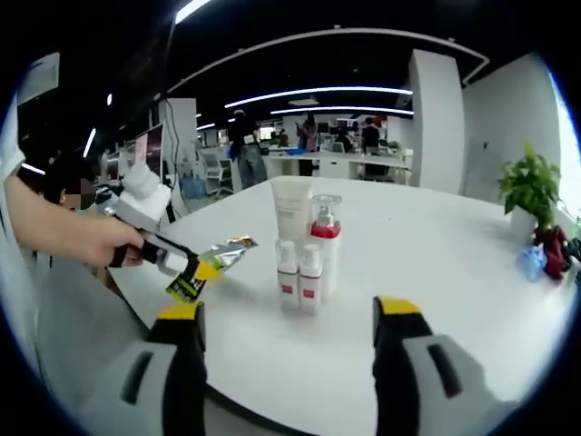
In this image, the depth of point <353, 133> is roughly 436.7 centimeters.
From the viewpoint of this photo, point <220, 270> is 27.7 centimeters away.
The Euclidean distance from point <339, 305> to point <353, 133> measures 495.5 centimeters.
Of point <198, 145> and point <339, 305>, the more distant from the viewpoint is point <198, 145>.
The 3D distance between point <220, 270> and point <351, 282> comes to 22.9 centimeters.
